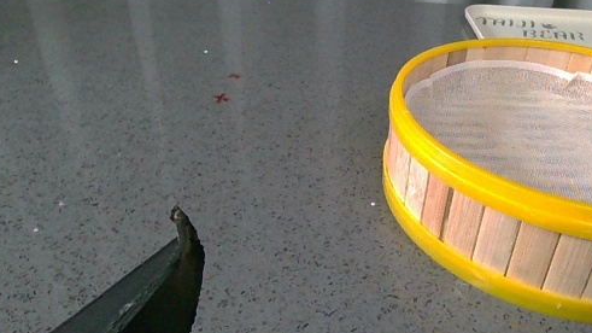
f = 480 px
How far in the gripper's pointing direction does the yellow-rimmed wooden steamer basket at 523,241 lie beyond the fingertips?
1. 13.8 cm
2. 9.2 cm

2.

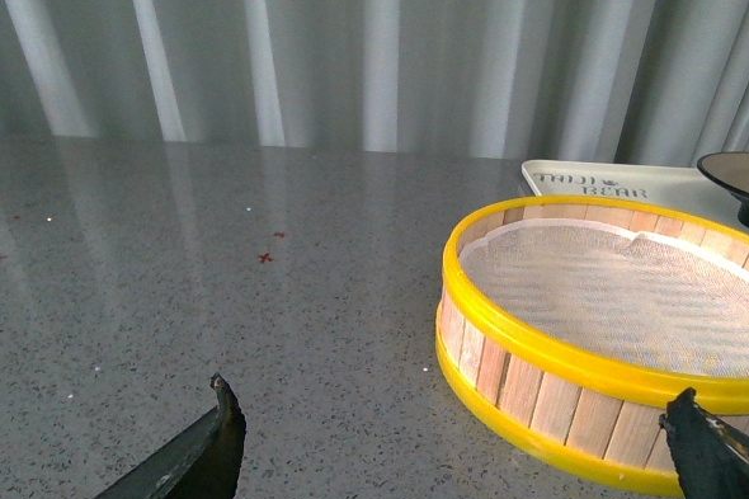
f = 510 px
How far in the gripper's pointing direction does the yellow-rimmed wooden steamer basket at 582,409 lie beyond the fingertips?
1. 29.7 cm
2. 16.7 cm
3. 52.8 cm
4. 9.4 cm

4.

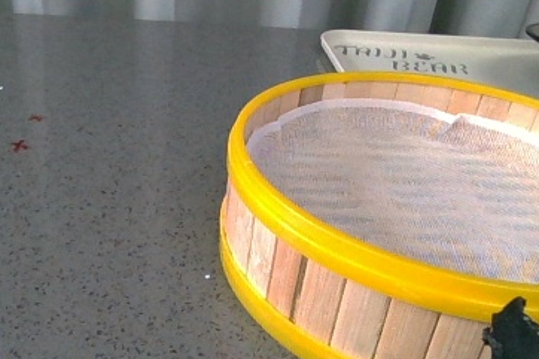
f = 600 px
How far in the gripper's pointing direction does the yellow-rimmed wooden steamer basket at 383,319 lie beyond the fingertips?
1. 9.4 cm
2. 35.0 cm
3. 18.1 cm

1.

